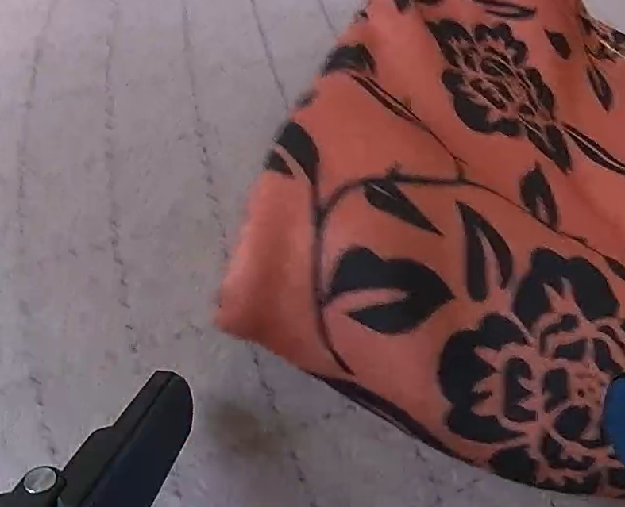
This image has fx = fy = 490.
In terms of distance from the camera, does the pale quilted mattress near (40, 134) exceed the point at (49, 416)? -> yes
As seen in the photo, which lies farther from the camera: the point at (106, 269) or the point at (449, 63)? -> point at (449, 63)
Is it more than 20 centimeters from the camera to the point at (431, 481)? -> no
